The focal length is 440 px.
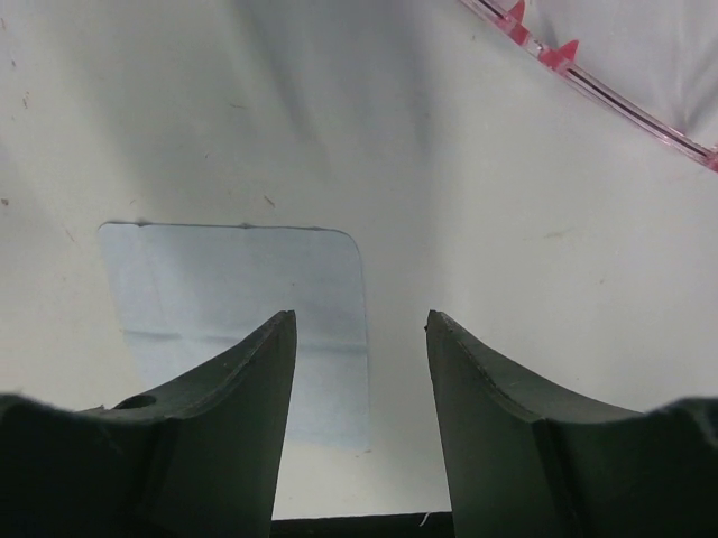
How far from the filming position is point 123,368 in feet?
0.864

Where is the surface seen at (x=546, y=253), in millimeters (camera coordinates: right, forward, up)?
(78, 186, 8)

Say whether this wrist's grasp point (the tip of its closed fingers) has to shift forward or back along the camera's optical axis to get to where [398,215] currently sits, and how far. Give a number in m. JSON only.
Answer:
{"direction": "forward", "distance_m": 0.041}

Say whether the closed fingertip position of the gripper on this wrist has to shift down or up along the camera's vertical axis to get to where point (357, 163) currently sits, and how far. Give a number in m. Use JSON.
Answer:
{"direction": "up", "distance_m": 0.063}

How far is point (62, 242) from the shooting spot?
23.0 cm

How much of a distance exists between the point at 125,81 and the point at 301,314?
130 millimetres

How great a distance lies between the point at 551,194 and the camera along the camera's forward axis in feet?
0.574

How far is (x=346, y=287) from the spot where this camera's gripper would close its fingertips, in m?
0.062

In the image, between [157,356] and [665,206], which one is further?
[157,356]

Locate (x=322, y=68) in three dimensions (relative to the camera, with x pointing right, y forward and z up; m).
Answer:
(-0.016, 0.170, 0.079)

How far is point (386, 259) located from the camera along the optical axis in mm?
201

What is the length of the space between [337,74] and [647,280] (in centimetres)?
15.4

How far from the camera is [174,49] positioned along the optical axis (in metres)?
0.176

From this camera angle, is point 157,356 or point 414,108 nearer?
point 414,108

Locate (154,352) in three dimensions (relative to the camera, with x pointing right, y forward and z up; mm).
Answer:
(-122, 253, -47)

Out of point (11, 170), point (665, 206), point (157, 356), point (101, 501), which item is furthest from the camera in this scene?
point (157, 356)

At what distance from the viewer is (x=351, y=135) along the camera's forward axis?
7.05 inches

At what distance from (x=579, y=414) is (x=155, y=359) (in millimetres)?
246

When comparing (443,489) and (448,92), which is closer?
(448,92)

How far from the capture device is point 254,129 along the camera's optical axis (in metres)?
0.185

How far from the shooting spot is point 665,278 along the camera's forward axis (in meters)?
0.181

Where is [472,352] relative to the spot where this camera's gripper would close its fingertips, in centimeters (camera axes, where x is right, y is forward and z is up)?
(2.7, -4.5, -0.2)

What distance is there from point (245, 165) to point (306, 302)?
71 mm

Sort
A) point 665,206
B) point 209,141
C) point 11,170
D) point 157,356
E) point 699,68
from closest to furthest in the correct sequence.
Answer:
point 699,68 → point 665,206 → point 209,141 → point 11,170 → point 157,356

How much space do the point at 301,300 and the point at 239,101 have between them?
95 mm

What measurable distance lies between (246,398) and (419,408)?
0.164 meters

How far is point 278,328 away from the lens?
125 mm
